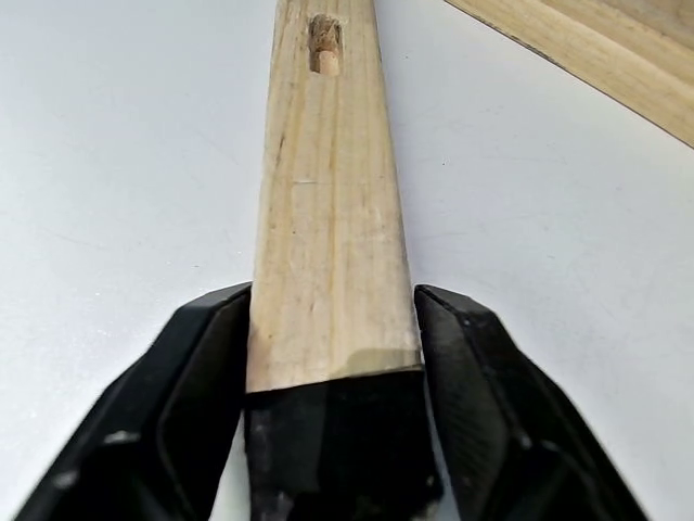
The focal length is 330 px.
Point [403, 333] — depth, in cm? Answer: It's roughly 7.9 centimetres from the lens.
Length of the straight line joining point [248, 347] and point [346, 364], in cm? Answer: It's about 2.4 centimetres.
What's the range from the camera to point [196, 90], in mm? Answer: The depth is 139 millimetres.
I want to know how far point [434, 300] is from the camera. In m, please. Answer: It's roughly 0.079 metres from the lens.
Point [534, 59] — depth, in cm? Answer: Approximately 16.9 centimetres.
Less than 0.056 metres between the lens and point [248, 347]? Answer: no
